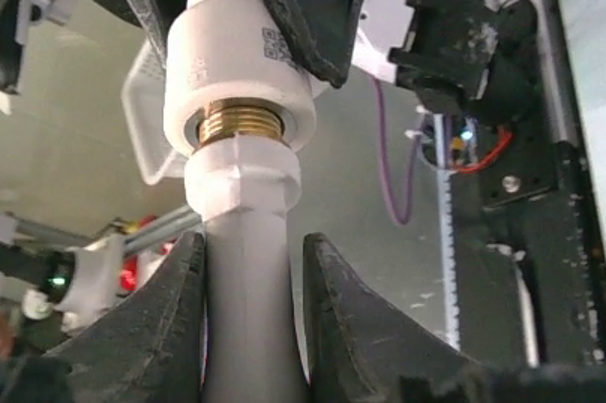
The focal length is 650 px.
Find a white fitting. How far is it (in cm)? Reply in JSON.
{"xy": [227, 62], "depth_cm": 15.0}
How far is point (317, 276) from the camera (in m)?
0.109
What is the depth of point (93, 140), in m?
1.967
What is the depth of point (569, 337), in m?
0.482
